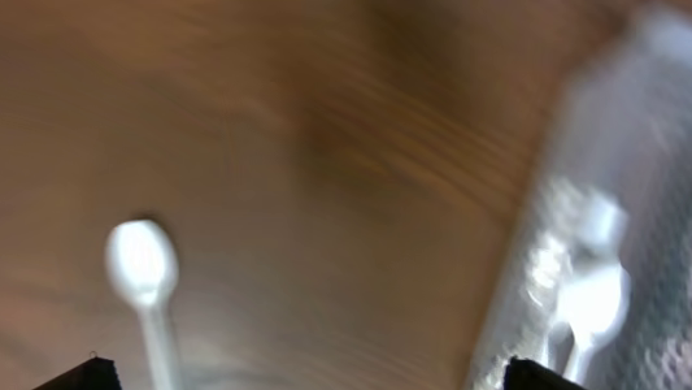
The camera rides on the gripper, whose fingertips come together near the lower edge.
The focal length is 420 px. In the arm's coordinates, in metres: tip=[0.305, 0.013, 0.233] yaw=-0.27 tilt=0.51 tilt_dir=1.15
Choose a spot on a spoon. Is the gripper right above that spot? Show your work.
Spoon: at (143, 271)
Going straight down, the gripper lands at: (282, 290)
Gap right in the image: about -0.110 m
Gap up in the image: about 0.014 m
Image right, in the arm's axes = (cos(yaw), sin(yaw)) = (cos(-0.27), sin(-0.27)) = (0.964, -0.267)
Image up, in the arm's axes = (-sin(yaw), cos(yaw)) = (0.267, 0.964)
Move = gap right * image right + gap up * image up = -0.110 * (0.964, -0.267) + 0.014 * (0.267, 0.964) = (-0.102, 0.043) m
Goal = tip + move = (0.305, 0.013) + (-0.102, 0.043) = (0.203, 0.056) m
Distance to move = sqrt((-0.102)^2 + 0.043^2) = 0.111 m
Lined up (within 0.02 m)? 0.111 >= 0.02, so no
